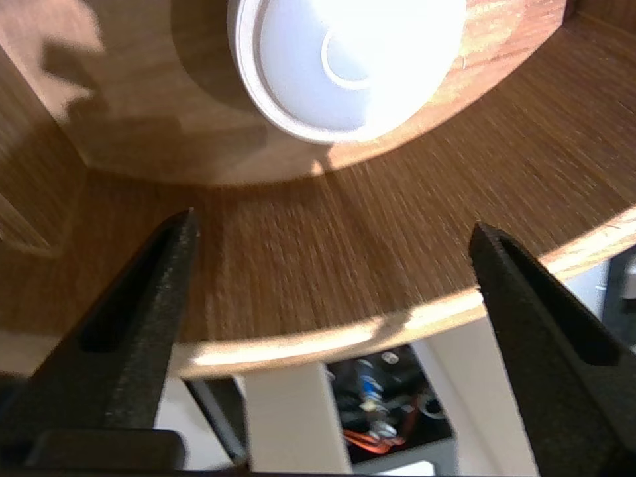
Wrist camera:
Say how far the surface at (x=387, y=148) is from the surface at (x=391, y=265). 78 millimetres.
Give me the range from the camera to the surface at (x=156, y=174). 221 millimetres.
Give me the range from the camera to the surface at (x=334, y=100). 151 millimetres.
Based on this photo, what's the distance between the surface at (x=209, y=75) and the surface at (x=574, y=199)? 163 millimetres.
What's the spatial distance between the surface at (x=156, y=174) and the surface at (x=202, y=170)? 23 millimetres.
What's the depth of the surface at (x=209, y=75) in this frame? 195 millimetres.
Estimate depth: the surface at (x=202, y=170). 225 millimetres.
